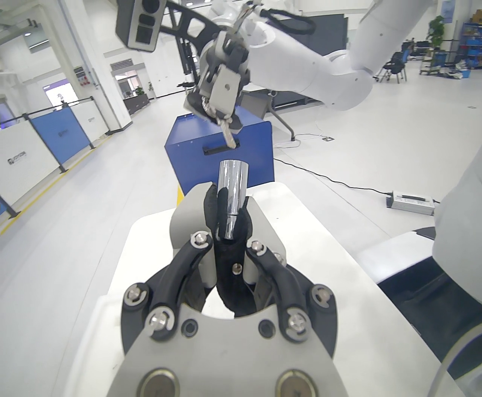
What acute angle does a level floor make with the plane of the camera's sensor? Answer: 55 degrees
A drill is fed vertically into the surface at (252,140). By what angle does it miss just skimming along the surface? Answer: 4 degrees
